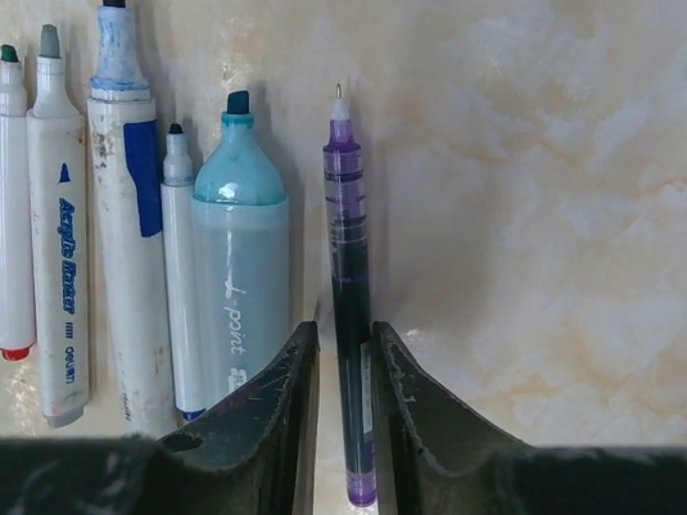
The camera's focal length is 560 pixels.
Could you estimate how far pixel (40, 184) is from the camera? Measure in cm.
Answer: About 13.5 cm.
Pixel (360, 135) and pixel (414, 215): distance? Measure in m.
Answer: Looks like 0.024 m.
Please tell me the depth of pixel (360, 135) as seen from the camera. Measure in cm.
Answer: Approximately 13.5 cm.
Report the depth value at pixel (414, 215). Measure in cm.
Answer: Pixel (414, 215) sits about 14.2 cm away.
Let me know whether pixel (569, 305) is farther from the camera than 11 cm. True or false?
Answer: true
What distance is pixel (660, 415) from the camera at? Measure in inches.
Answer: 6.2 in from the camera.
